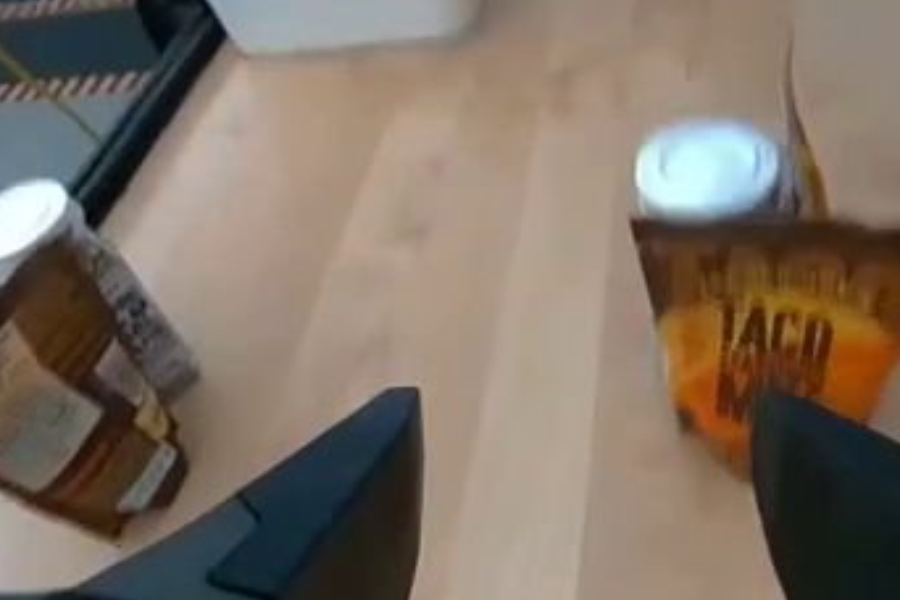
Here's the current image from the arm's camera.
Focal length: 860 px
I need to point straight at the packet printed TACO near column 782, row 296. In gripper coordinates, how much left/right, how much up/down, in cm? 6.8 right, 3.0 down
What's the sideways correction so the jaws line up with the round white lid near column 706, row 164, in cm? 5.2 right
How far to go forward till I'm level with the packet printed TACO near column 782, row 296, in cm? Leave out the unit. 13.3
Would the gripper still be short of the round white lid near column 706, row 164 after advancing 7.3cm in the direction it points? Yes
